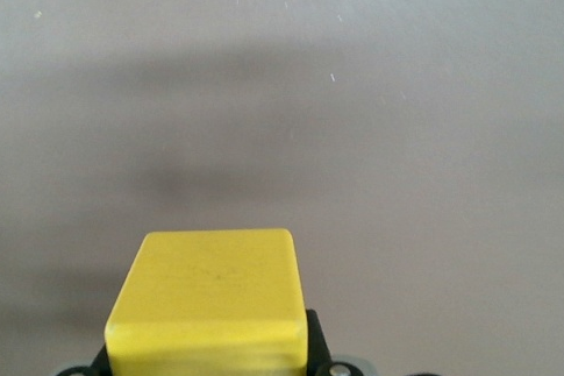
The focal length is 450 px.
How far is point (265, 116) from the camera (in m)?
0.380
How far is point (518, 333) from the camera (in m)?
0.414
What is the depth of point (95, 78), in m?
0.390
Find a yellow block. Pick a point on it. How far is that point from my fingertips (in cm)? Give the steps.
Where the fingertips would meet: at (219, 331), depth: about 16.4 cm
Yellow block: at (206, 334), depth: about 11.1 cm
Ahead = object depth - fingertip depth = 11.1 - 16.4 = -5.3 cm
Right of the fingertips: about 0.0 cm
Down from the fingertips: about -1.8 cm
Distance = sqrt(ahead^2 + right^2 + down^2) = sqrt((-5.3)^2 + 0.0^2 + (-1.8)^2) = 5.6 cm
